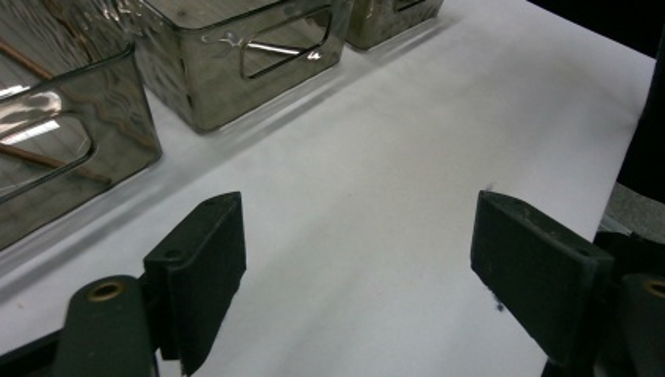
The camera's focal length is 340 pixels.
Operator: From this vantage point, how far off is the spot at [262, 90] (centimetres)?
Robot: 24 cm
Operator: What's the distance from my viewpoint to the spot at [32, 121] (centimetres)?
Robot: 14 cm
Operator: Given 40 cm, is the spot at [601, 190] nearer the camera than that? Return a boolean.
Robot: True
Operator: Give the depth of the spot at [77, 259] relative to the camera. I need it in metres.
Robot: 0.17 m
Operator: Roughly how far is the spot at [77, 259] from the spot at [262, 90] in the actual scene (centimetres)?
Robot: 15 cm
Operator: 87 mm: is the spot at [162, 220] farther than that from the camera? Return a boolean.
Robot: True
